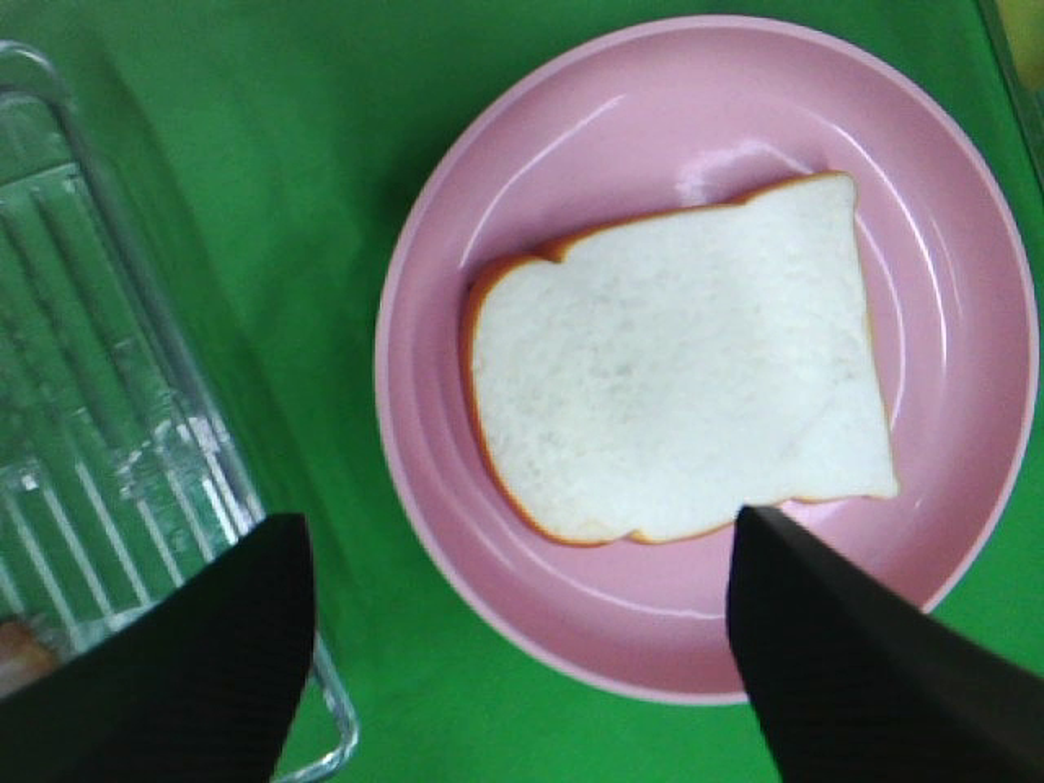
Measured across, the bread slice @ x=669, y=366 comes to 0.128 meters.
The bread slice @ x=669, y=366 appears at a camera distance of 0.243 meters.
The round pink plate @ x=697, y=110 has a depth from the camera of 0.254 meters.
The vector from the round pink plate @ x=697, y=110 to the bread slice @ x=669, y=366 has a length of 0.082 meters.
